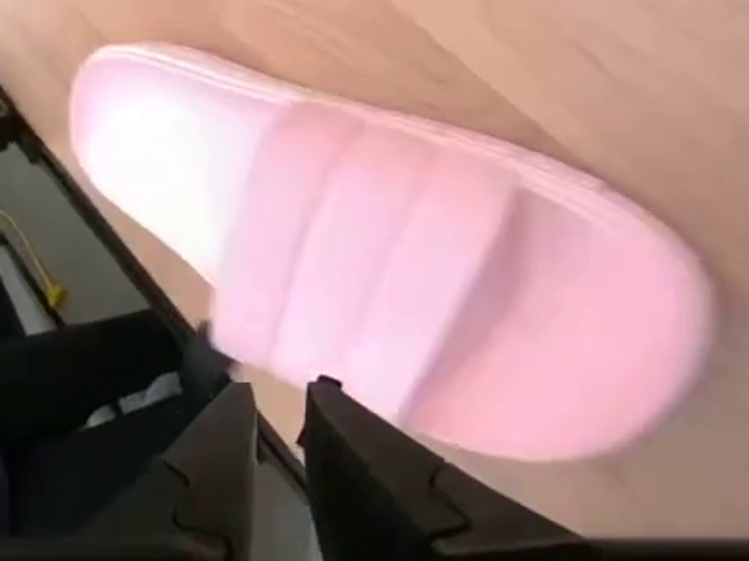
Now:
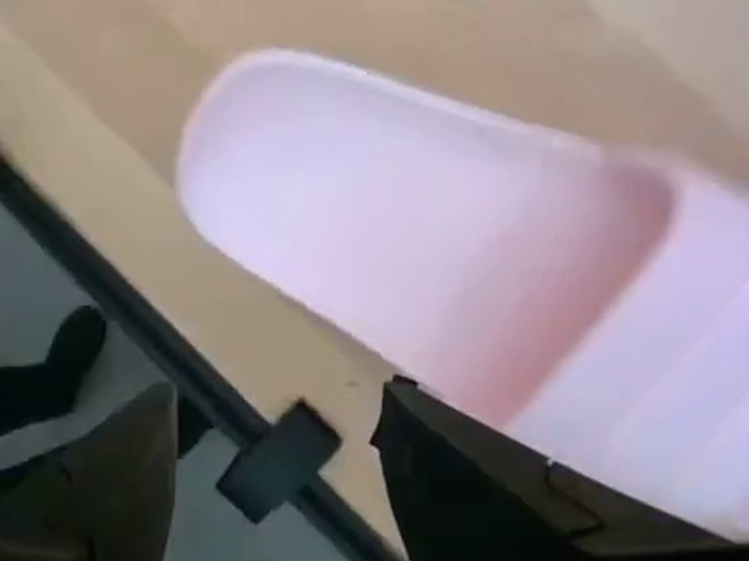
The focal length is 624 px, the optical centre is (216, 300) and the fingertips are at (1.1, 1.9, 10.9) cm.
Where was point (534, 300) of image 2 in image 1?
[266, 230]
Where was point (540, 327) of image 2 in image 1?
[262, 253]
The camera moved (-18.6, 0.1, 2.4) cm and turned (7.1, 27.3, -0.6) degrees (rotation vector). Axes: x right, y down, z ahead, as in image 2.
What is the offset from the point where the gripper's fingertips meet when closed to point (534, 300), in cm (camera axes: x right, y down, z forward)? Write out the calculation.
Same point in image 1: (266, 230)
Lens distortion: small
Without the rotation = (266, 230) rotated by (-7.1, -27.3, 0.6) degrees = (-45, 306)
Shift in x = -45 - 534 = -579 px
Pixels from centre = -45 - 216 = -261 px
Depth = (focal length × move right - pixels from centre × move ahead) / shift = (624 × (-18.6) - (-261) × 2.4) / (-579) = (-11606.4 - (-626.4)) / (-579) = -10980 / (-579) = 19.0 cm
Right of the camera = (x - centre x) × depth / focal length = (534 - 216) × 19.0 / 624 = 9.7 cm
Down from the camera = (y - centre y) × depth / focal length = (300 - 300) × 19.0 / 624 = 0.0 cm
From the fingertips = (right, down, depth) - fingertips = (9.7, 0.0, 19.0) - (1.1, 1.9, 10.9) = (8.6, -1.9, 8.1) cm
Would the fingertips close on that exact spot? no
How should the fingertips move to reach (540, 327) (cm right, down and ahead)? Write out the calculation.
Same point in image 1: (262, 253)
Lens distortion: small
Without the rotation = (262, 253) rotated by (-7.1, -27.3, 0.6) degrees = (-50, 330)
Shift in x = -50 - 540 = -590 px
Pixels from centre = -50 - 216 = -266 px
Depth = (focal length × move right - pixels from centre × move ahead) / shift = (624 × (-18.6) - (-266) × 2.4) / (-590) = (-11606.4 - (-638.4)) / (-590) = -10968 / (-590) = 18.6 cm
Right of the camera = (x - centre x) × depth / focal length = (540 - 216) × 18.6 / 624 = 9.7 cm
Down from the camera = (y - centre y) × depth / focal length = (327 - 300) × 18.6 / 624 = 0.8 cm
From the fingertips = (right, down, depth) - fingertips = (9.7, 0.8, 18.6) - (1.1, 1.9, 10.9) = (8.6, -1.1, 7.7) cm
Would the fingertips close on that exact spot? no
